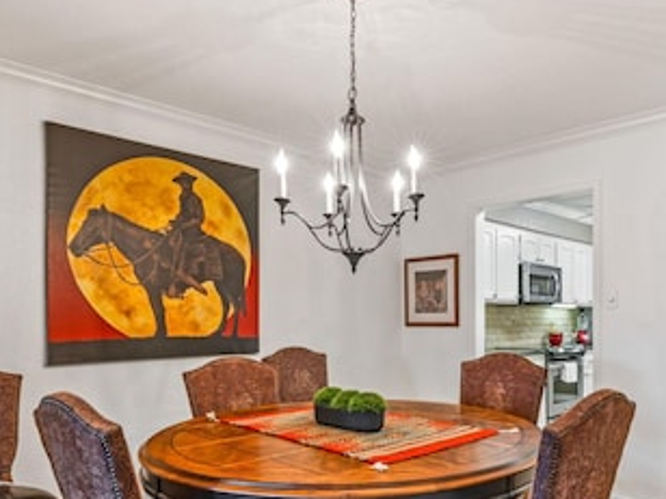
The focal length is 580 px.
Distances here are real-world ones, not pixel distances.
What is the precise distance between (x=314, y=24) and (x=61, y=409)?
5.96 ft

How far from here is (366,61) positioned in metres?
2.93

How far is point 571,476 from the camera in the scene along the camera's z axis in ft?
4.31

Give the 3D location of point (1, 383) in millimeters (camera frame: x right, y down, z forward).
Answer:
(-1464, 624, 2789)

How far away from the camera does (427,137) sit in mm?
4027

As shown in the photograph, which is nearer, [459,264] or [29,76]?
[29,76]

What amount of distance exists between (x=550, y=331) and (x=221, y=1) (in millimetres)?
5324

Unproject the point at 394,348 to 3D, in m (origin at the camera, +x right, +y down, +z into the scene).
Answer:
(0.54, 0.86, 4.88)

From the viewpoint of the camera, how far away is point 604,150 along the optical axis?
11.9ft

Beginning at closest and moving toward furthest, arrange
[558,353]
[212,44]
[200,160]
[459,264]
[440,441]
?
[440,441] → [212,44] → [200,160] → [459,264] → [558,353]

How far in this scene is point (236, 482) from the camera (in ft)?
5.00

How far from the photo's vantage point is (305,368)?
3.50 meters

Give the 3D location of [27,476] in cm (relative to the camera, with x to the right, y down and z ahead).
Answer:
(-150, 115, 302)

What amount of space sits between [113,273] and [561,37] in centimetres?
253

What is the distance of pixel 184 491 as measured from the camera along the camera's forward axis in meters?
1.64

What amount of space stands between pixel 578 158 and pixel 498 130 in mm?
561

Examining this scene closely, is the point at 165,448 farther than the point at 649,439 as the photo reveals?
No

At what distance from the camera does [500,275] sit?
209 inches

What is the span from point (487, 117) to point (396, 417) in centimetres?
207

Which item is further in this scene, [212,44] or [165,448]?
[212,44]

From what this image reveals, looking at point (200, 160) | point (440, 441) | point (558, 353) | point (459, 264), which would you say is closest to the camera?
point (440, 441)

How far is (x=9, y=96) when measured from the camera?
320 cm

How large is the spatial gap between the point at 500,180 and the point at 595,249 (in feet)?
3.17
